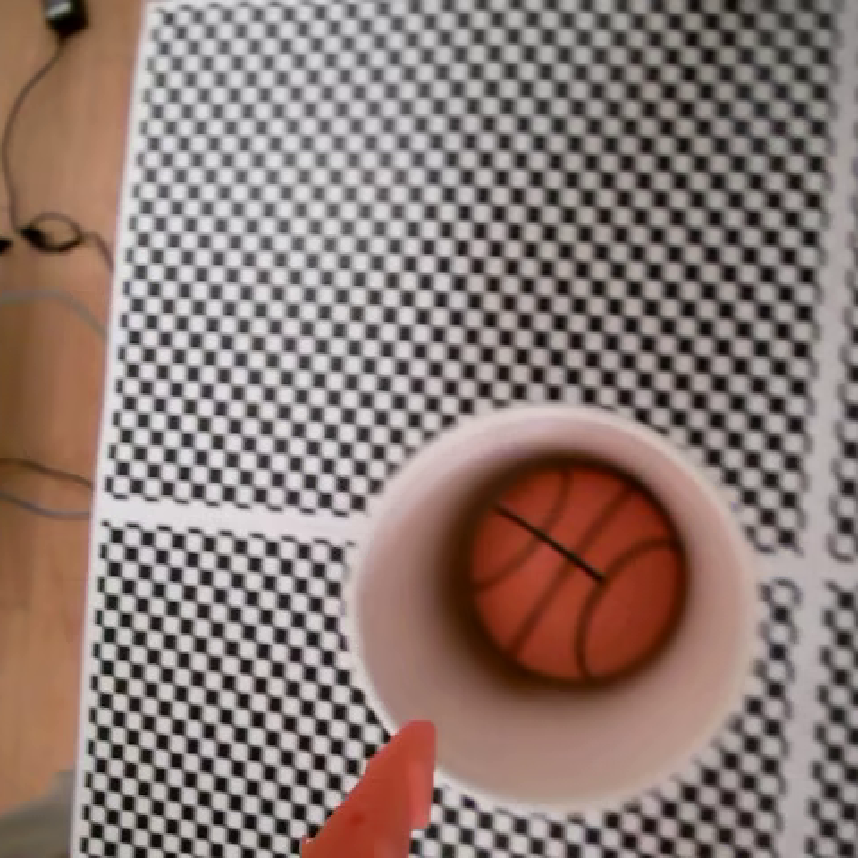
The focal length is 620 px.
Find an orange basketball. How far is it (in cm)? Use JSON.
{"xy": [578, 576], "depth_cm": 22.9}
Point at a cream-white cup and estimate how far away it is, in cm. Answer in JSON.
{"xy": [519, 746], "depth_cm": 16.3}
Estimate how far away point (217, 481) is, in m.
0.26
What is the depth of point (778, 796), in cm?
22.6
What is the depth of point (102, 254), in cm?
95.0
